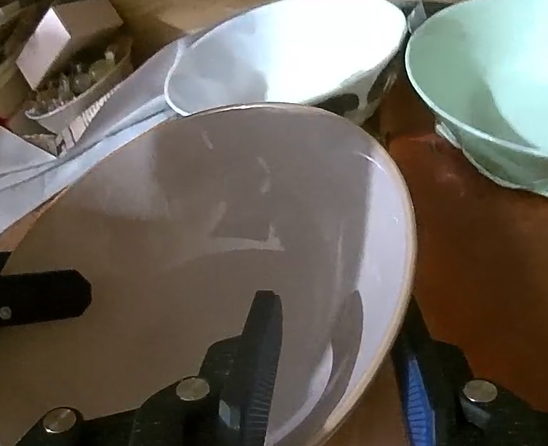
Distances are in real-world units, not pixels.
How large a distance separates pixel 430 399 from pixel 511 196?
5.41 inches

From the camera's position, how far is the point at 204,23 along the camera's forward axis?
338mm

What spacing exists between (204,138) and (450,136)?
0.11 metres

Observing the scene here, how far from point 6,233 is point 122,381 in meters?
0.20

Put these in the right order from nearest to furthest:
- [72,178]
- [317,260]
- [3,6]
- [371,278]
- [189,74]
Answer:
[371,278], [317,260], [189,74], [72,178], [3,6]

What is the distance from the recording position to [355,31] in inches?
10.07

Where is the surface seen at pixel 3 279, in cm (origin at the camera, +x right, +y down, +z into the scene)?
(-9.6, 2.1, 13.7)

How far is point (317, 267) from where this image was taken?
16.0 centimetres

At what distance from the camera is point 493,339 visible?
0.466 feet

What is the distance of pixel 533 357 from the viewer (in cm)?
13.2

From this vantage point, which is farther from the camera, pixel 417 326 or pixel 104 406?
pixel 104 406

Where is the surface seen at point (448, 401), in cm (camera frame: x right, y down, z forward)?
(3.2, 3.4, 7.5)

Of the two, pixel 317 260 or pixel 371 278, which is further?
pixel 317 260

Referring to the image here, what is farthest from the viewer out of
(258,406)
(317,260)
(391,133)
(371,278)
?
(391,133)

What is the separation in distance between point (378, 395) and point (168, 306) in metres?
0.09

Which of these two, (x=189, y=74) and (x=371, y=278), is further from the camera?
(x=189, y=74)

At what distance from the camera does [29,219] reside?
293 millimetres

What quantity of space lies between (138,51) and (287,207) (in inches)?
10.74

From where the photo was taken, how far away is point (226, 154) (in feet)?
0.60

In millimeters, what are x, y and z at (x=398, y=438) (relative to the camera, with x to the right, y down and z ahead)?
(39, 71, 130)

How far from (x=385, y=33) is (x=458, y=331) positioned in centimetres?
16.3

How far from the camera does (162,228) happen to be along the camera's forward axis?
19.5cm

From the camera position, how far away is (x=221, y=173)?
0.19 meters
